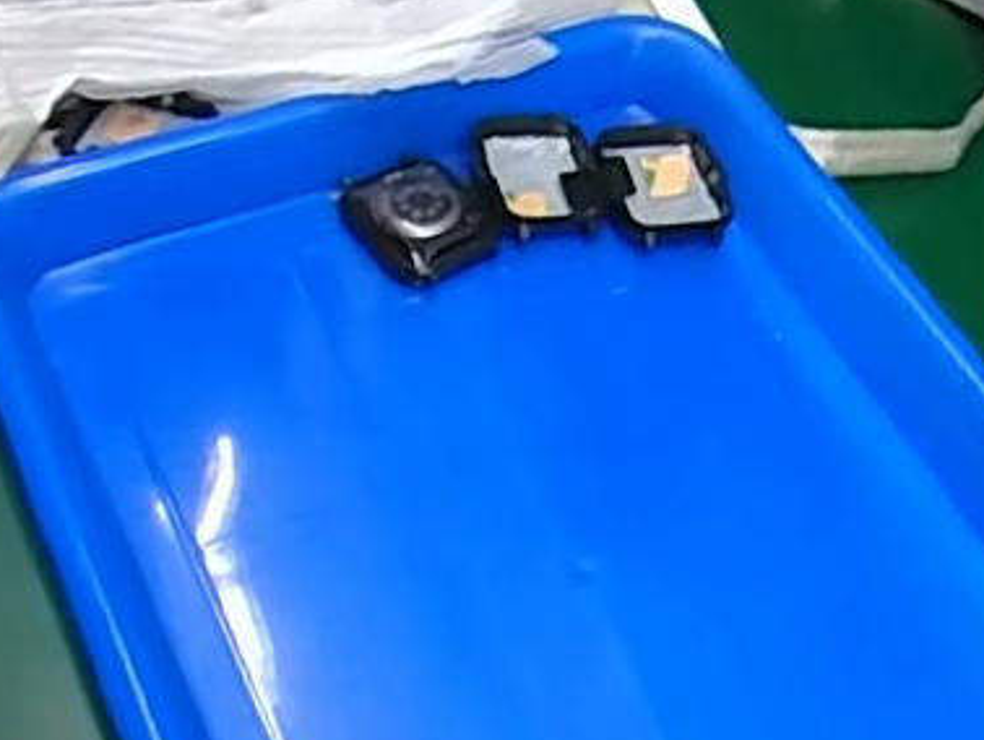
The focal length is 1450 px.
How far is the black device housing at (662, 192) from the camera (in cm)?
46.2
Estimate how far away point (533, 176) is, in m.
0.453
